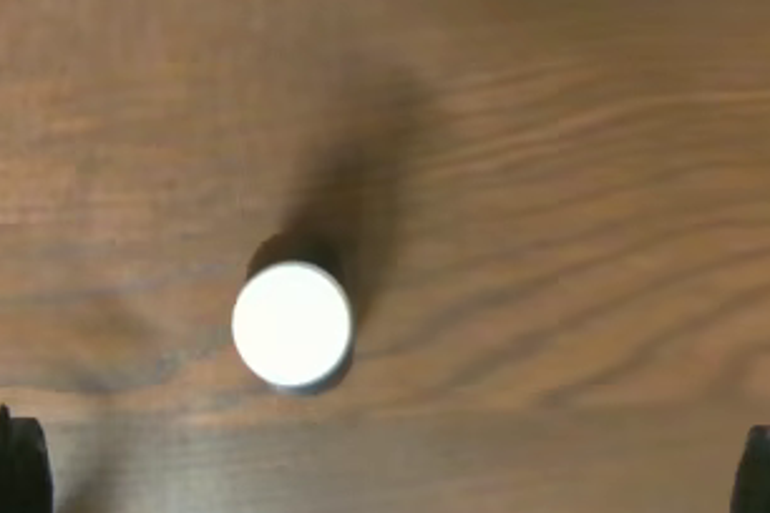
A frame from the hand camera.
Find the true width of the white cap. I need it in cm. Number only.

3.0

Tell me the distance between the camera and the white cap. I need it in cm. Number only.

20.9

